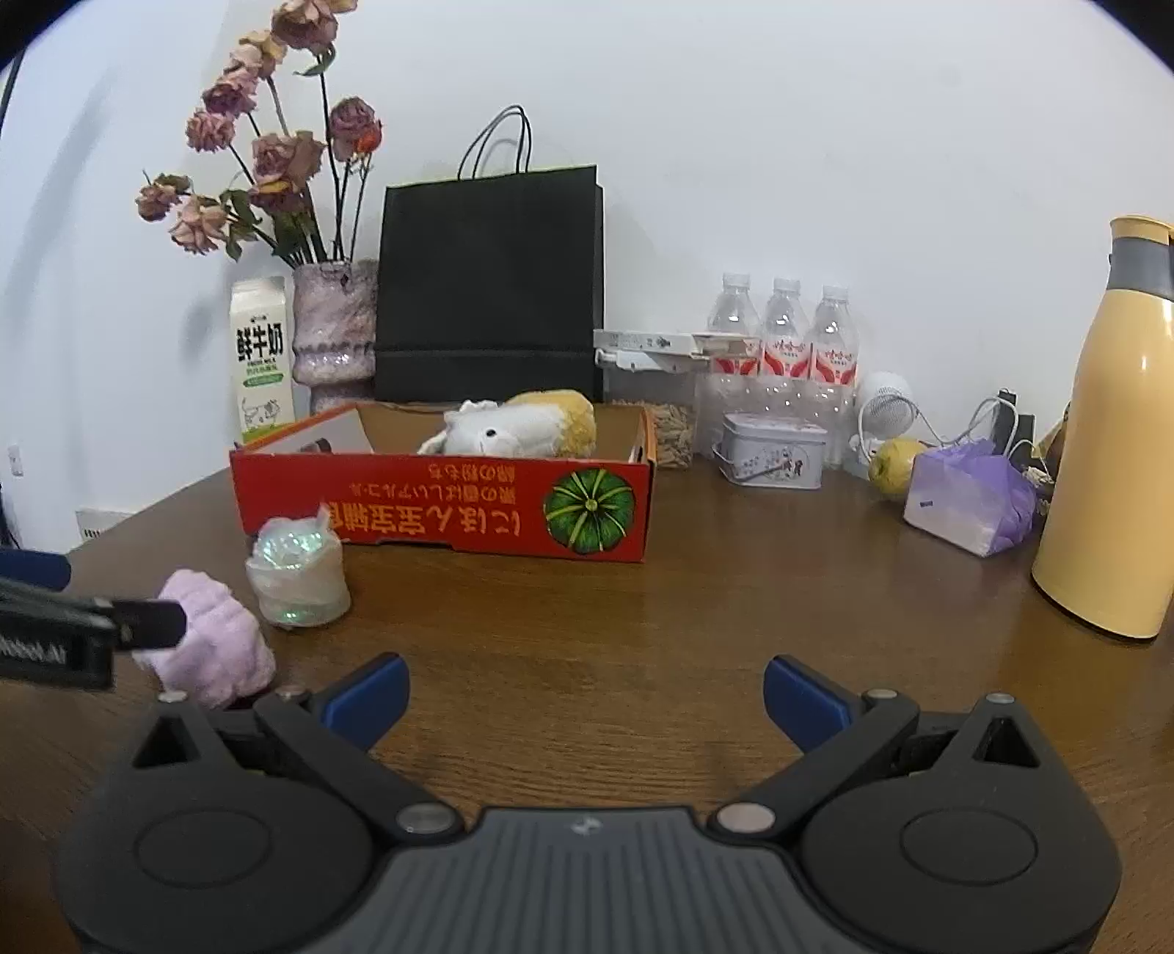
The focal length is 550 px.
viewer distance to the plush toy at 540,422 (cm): 38
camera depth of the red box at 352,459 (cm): 35
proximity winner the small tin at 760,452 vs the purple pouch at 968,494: purple pouch
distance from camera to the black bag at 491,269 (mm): 527
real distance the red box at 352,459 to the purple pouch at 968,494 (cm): 50
